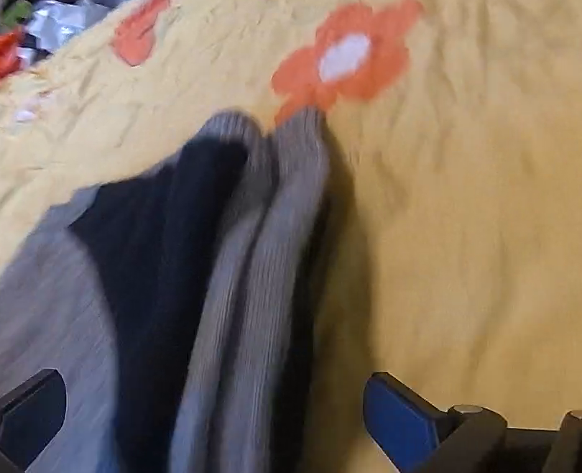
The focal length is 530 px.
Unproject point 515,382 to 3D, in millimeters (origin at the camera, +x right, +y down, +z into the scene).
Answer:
(62, 38, 133)

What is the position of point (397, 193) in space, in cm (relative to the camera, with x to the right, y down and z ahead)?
(4.0, -1.6, 19.7)

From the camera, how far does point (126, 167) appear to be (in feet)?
1.169

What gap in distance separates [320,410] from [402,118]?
124 mm

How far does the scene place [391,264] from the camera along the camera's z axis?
0.591ft

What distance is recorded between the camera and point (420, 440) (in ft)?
0.316

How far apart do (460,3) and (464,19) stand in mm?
15

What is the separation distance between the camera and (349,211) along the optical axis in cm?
20.6

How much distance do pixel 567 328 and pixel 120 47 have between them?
483 mm

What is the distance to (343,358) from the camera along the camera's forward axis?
0.169 meters

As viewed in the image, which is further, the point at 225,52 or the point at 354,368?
the point at 225,52

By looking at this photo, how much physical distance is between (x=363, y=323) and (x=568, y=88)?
0.114 m

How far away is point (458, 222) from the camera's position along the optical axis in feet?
0.569

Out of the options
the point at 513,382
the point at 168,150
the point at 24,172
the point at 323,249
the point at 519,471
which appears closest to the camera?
the point at 519,471

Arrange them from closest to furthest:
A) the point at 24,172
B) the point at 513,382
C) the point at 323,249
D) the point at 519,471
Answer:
the point at 519,471, the point at 513,382, the point at 323,249, the point at 24,172

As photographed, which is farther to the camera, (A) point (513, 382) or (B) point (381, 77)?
(B) point (381, 77)

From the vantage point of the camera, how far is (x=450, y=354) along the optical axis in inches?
5.87

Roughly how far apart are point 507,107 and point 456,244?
61mm

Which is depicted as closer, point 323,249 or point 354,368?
point 354,368

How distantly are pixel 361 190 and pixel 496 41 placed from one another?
0.299 ft

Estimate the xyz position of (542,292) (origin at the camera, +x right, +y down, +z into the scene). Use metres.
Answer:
(0.073, 0.015, 0.142)

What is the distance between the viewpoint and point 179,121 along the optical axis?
13.73 inches

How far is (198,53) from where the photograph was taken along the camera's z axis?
0.395 metres
